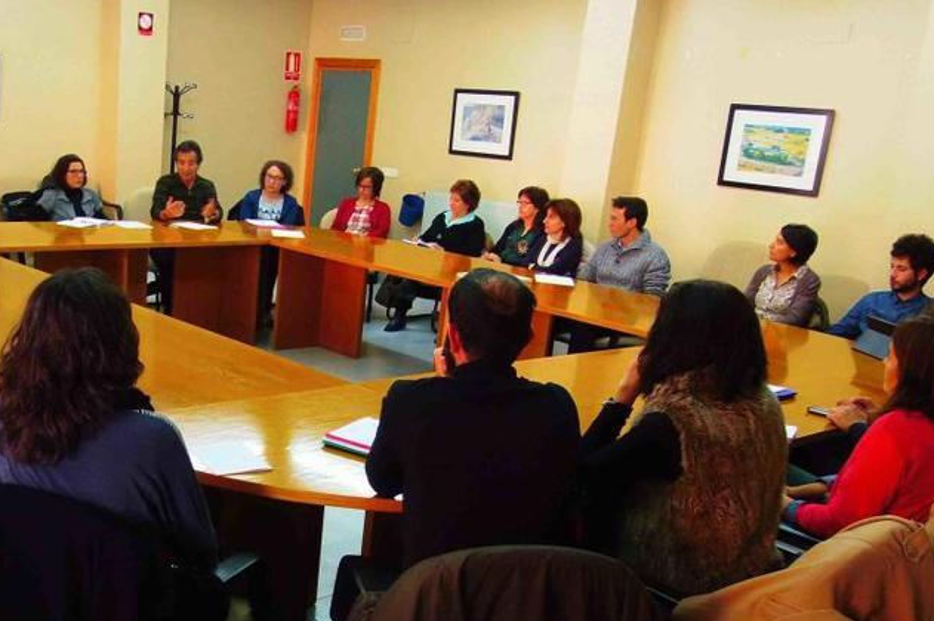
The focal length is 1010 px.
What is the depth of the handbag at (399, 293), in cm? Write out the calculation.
Edge pixels: (378, 289), (414, 298)
Actual size ~ 25.1 cm
Apparent size = sqrt((414 - 378)**2 + (298 - 289)**2) = 37 px
Depth = focal length * actual size / apparent size = 1010 * 25.1 / 37 = 685.2 cm
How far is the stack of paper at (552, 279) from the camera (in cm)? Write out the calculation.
Edge pixels: (533, 277), (575, 282)
Actual size ~ 21.4 cm
Apparent size = sqrt((575 - 533)**2 + (282 - 277)**2) = 42 px
Depth = focal length * actual size / apparent size = 1010 * 21.4 / 42 = 514.6 cm
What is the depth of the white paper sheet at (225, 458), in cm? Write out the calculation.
Edge pixels: (190, 460), (267, 460)
Actual size ~ 16.4 cm
Apparent size = 267 - 190 = 77 px
Depth = focal length * actual size / apparent size = 1010 * 16.4 / 77 = 215.1 cm
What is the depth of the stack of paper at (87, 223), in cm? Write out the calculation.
Edge pixels: (56, 222), (112, 222)
Actual size ~ 32.6 cm
Apparent size = 112 - 56 = 56 px
Depth = focal length * actual size / apparent size = 1010 * 32.6 / 56 = 588.0 cm
